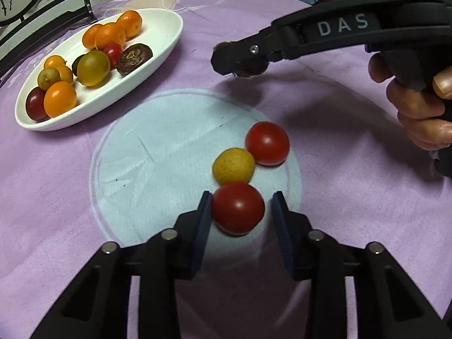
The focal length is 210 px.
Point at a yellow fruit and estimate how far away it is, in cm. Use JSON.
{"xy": [233, 166], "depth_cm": 12.2}
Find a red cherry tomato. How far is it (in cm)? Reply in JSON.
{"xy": [237, 212], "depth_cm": 10.1}
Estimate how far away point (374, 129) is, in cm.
17.1
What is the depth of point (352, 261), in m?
0.064
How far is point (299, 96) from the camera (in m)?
0.192
